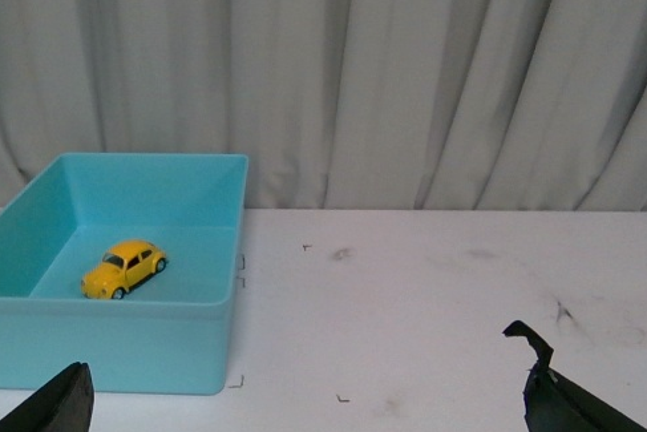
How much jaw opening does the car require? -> Approximately 46 mm
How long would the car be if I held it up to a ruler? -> Approximately 91 mm
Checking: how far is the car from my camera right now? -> Approximately 540 mm
